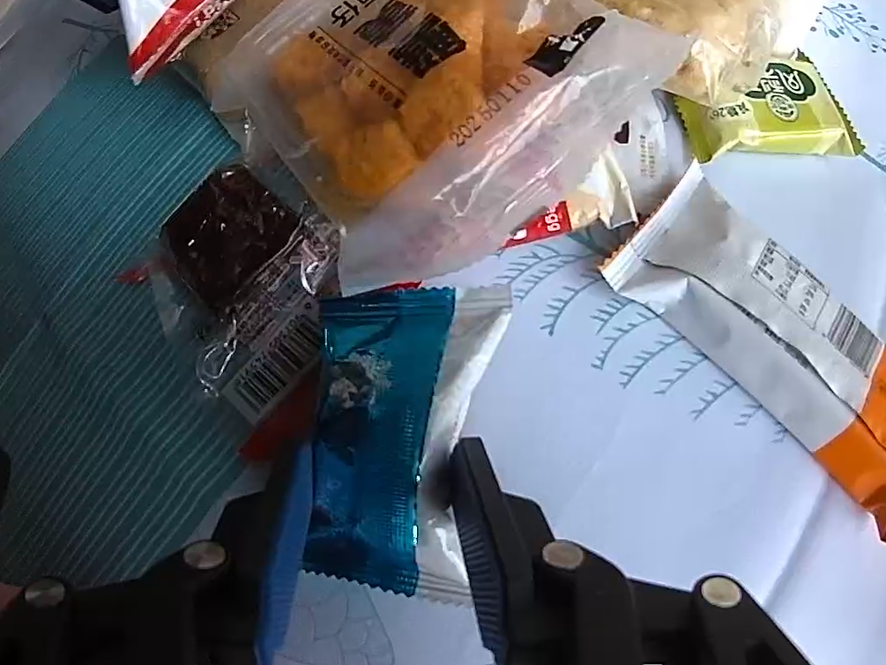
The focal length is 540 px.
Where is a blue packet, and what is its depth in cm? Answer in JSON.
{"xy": [386, 339], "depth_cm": 12.2}
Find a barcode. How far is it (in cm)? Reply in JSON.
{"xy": [293, 351], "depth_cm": 15.7}
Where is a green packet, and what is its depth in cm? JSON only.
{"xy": [787, 112], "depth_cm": 13.9}
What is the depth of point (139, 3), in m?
0.137
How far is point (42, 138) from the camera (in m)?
0.230
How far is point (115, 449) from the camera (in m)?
0.159
